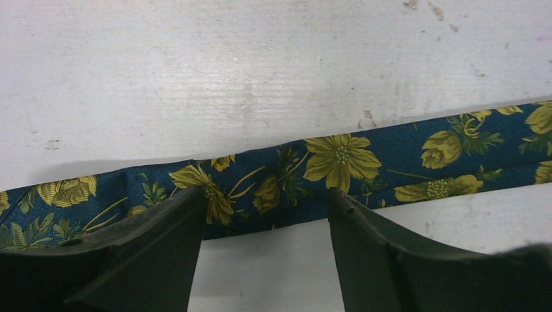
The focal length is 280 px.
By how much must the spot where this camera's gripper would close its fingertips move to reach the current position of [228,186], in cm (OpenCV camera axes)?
(-2.1, -0.2, 1.0)

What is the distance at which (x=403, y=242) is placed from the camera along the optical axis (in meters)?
0.076

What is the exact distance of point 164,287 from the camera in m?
0.095

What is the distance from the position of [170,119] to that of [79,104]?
53 mm

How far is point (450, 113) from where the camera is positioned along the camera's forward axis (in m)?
0.168

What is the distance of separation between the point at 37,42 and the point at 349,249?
0.653ft

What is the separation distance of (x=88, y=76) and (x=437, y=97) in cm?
20.5

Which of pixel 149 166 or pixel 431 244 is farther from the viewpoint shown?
pixel 149 166

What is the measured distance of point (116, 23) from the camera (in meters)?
0.159

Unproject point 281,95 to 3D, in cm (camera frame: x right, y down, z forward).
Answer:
(0.4, -3.7, 16.5)

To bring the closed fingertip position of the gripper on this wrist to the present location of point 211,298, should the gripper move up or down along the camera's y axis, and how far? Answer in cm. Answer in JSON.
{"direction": "down", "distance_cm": 7.0}

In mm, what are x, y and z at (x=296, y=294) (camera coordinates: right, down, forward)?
(14, 85, 177)

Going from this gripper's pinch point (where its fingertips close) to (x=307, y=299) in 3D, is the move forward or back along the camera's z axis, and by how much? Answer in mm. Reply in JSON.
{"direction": "forward", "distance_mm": 28}

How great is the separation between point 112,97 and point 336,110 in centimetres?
13.1

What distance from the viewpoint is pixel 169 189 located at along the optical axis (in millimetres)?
161

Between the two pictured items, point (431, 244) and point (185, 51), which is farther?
point (185, 51)

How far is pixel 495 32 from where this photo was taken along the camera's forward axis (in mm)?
164

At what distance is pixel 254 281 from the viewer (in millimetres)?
175

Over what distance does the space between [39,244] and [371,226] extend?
18.1 centimetres

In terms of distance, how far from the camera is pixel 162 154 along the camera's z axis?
16.7cm

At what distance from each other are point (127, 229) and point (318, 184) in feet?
0.338

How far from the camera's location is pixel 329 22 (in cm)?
16.2

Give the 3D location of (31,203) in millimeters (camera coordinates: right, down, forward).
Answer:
(-137, 25, 157)

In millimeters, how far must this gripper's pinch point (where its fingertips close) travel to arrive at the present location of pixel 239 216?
25

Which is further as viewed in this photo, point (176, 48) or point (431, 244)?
point (176, 48)
